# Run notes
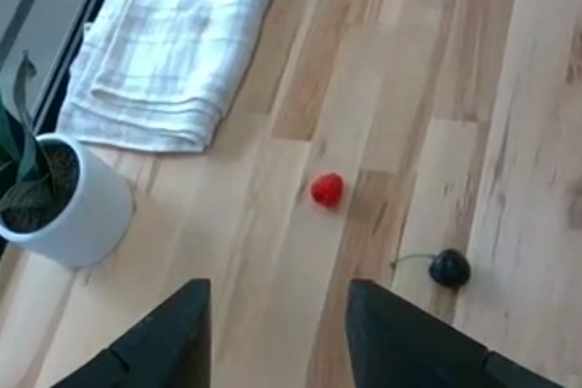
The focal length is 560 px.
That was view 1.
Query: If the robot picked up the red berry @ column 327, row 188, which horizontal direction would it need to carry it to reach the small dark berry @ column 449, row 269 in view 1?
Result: right
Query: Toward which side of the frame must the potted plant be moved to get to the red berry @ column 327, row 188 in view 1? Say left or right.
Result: right
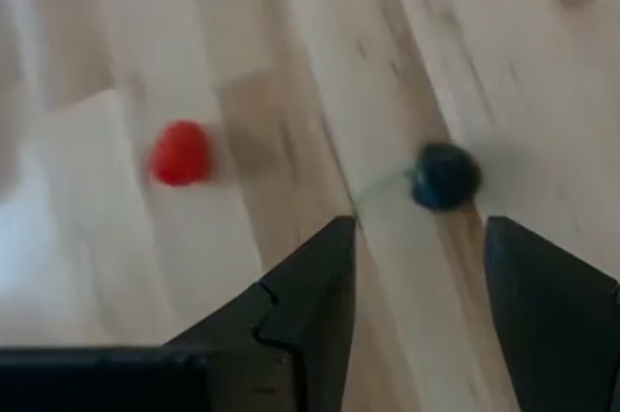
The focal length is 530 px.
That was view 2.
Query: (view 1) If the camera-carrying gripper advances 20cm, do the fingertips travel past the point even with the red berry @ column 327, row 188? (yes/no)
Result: No.
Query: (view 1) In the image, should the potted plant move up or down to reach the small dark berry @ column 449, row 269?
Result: down
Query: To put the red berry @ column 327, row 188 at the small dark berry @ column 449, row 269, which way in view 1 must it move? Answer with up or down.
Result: down
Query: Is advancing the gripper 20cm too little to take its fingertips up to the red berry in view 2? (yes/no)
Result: No.
